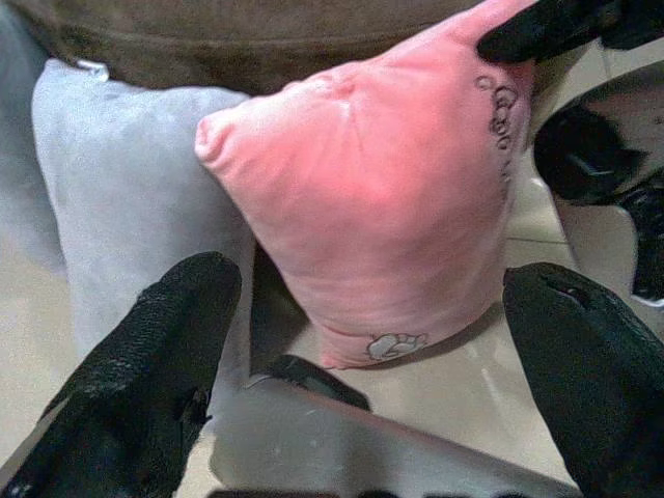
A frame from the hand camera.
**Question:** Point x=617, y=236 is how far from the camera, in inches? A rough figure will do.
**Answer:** I'd estimate 15 in.

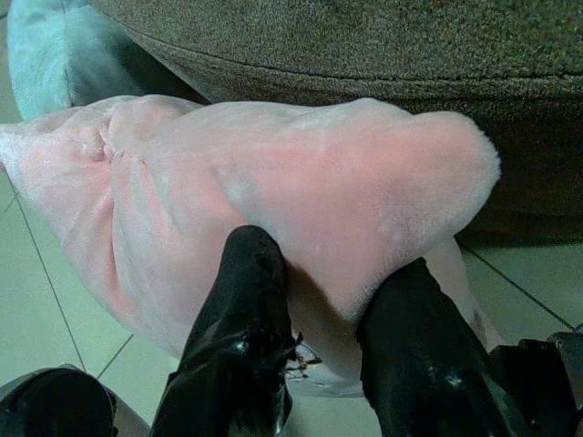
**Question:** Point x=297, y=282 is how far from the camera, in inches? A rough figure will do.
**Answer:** I'd estimate 3 in.

